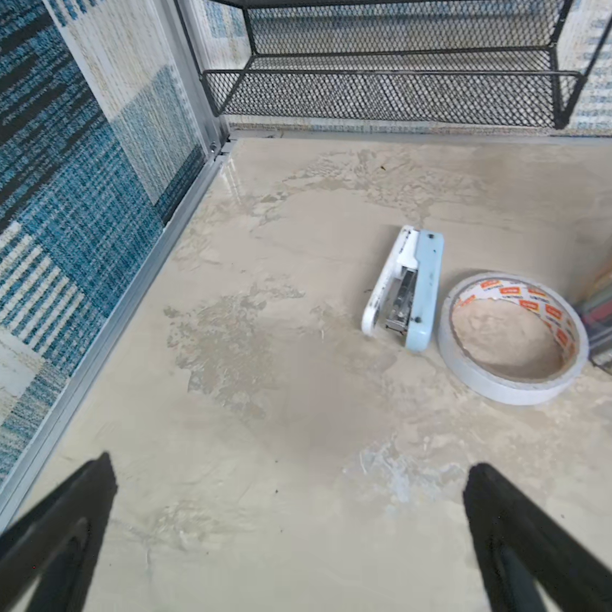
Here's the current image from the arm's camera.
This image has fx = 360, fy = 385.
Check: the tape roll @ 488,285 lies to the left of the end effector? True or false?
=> False.
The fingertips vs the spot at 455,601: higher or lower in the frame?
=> The fingertips are higher in the frame.
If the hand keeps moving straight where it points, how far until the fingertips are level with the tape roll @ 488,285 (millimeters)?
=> I'd say 189 mm.
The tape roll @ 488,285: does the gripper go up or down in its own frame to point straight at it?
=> Shift down.
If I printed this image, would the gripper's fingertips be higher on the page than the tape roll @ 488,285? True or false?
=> False.
